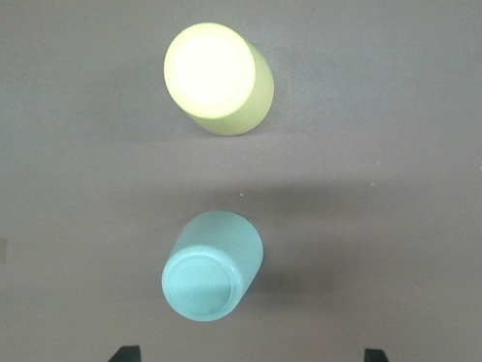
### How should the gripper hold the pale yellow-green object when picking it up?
Gently, by its sides, without squeezing hard.

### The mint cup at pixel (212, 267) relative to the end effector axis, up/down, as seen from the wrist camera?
up 17 mm

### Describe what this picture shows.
Two plain cups, one pale yellow-green and one light blue, sit on a grey surface, with dark gripper tips just visible at the bottom edge.

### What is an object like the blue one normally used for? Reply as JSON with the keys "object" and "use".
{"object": "cup", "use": "holding drinks"}

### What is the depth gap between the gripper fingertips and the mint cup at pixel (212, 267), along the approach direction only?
94 mm

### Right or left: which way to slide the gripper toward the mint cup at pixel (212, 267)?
left

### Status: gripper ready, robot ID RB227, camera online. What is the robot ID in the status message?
RB227

